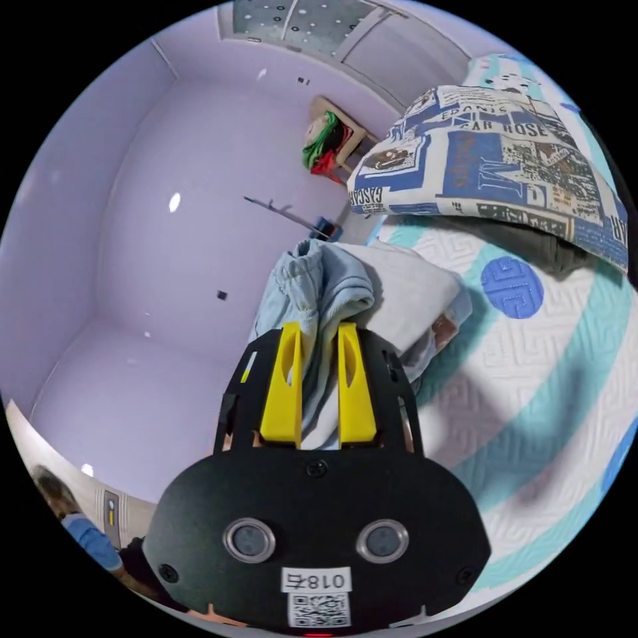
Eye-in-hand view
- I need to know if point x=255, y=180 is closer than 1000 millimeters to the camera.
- no
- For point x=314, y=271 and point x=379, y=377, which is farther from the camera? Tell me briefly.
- Point x=314, y=271 sits farther back.
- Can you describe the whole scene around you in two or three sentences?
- I'm in a room with pale lilac surfaces, seen through a round fisheye view, with my black and yellow gripper in front of me. To the right is a bed with a white and teal patterned cover, holding a stack of light-coloured clothes and something covered in blue and white newspaper-print fabric. Farther back there's a chair with red and green items on it, and part of a person is visible at the lower left.
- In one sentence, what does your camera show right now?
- My black gripper with yellow fingers is over folded light-blue and white clothes on the edge of a bed, next to a bundle covered in newspaper-print fabric.
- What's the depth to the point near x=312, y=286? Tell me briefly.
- 110 millimeters from the camera.
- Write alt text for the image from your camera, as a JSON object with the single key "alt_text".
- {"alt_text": "Fisheye view of a black gripper with yellow fingers reaching over folded pale clothes on a white and teal bed in a lilac room."}
